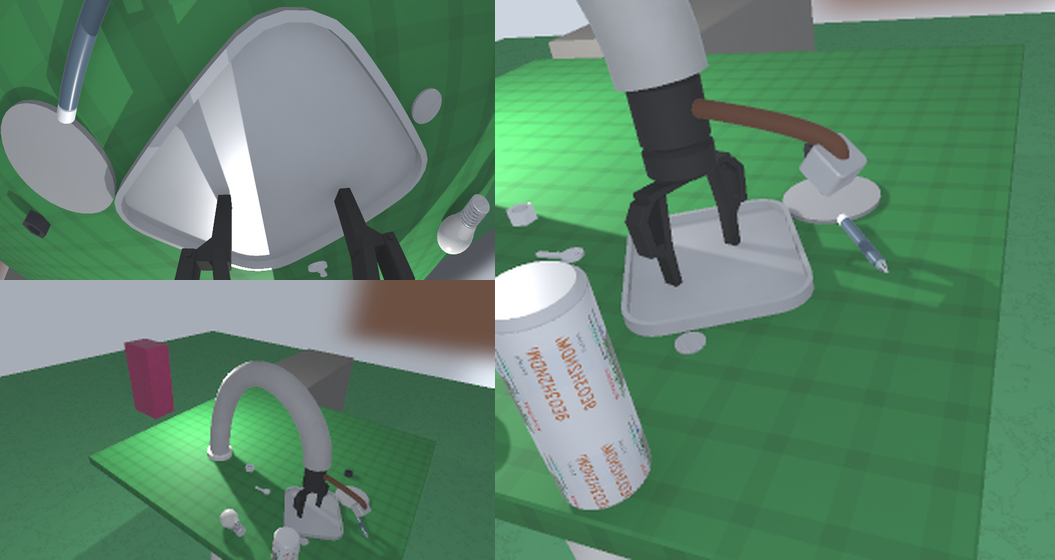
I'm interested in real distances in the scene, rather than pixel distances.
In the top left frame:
The distance from the point at x=184, y=76 to the point at x=29, y=164 is 5.2 inches.
Looking at the coaster at pixel x=58, y=158 and the pen at pixel x=79, y=57, the one further back is the coaster.
The camera sees the nut at pixel x=37, y=223 at a depth of 6.0 inches.
The depth of the coin at pixel x=426, y=105 is 4.3 inches.
Given the tray at pixel x=275, y=144 and the bulb at pixel x=462, y=226, the farther one from the lens is the bulb.
From the look of it, the key at pixel x=319, y=268 is 8.7 inches from the camera.
